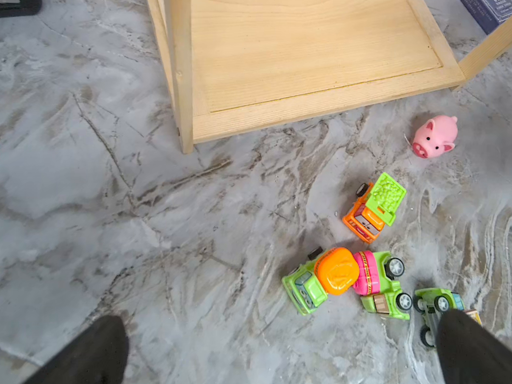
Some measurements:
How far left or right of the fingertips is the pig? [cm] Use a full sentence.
Seen from the wrist camera, the pig is offset from the fingertips by 14.6 cm to the right.
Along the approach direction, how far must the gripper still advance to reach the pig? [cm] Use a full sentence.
The fingertips would draw level with the pig after a forward move of 21.3 cm.
